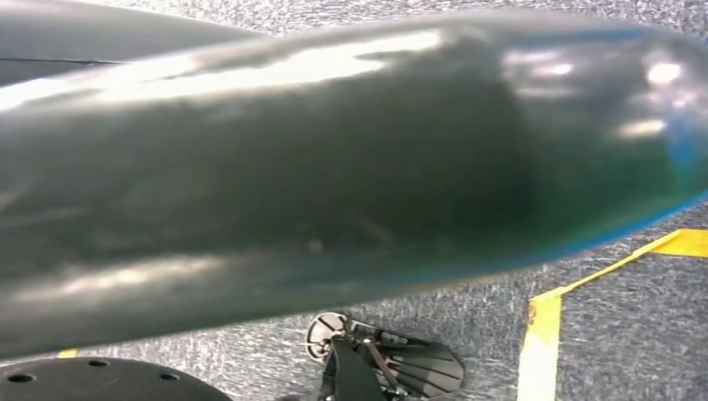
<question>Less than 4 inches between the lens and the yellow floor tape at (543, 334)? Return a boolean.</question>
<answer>False</answer>
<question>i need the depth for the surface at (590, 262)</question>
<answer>Roughly 8.6 inches from the viewpoint.</answer>
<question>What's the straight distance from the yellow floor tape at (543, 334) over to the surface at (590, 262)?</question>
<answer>Looks like 2.1 inches.</answer>
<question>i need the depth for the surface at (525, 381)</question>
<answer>About 8.7 inches.</answer>
